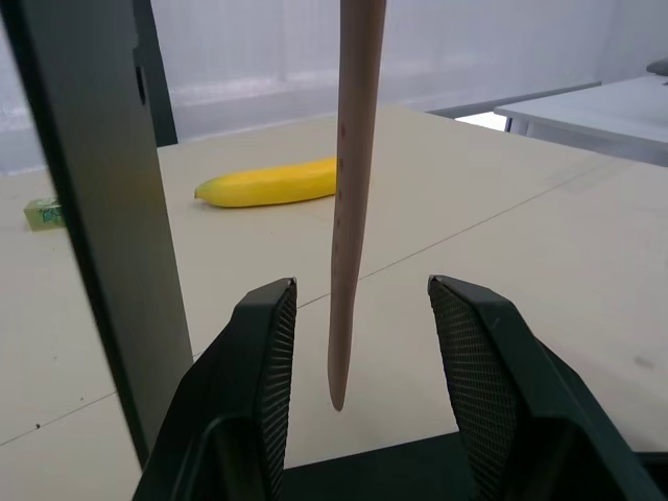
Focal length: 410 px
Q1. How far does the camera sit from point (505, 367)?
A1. approx. 6.2 cm

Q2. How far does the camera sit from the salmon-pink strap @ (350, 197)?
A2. approx. 7.3 cm

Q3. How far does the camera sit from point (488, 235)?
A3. approx. 33.4 cm

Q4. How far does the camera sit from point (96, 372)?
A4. approx. 21.7 cm

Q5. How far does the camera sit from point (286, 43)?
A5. approx. 75.0 cm

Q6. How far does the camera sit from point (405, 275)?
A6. approx. 28.7 cm

